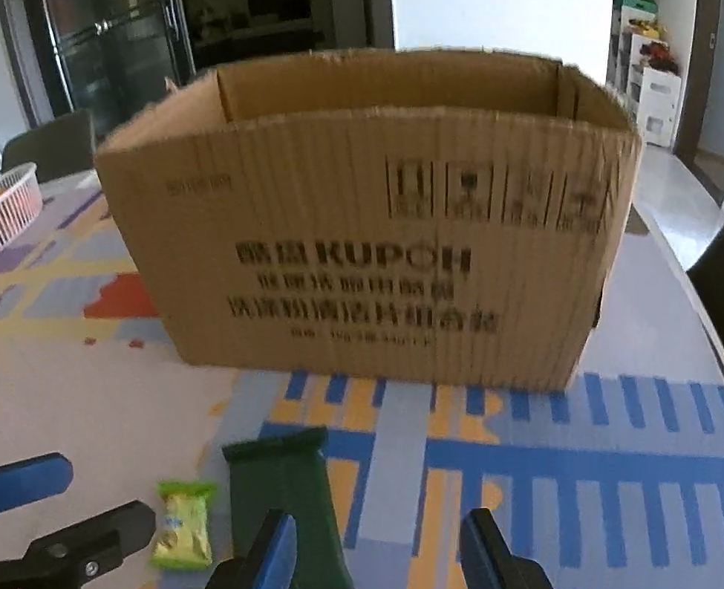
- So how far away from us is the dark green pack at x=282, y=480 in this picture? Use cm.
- About 19.4 centimetres.
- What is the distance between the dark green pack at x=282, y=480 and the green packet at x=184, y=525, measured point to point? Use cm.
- About 5.1 centimetres.
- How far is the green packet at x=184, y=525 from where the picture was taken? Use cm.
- About 17.6 centimetres.
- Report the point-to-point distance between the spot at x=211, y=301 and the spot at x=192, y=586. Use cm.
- About 14.1 centimetres.
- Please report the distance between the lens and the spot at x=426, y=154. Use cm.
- About 15.7 centimetres.
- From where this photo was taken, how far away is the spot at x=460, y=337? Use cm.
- About 21.4 centimetres.
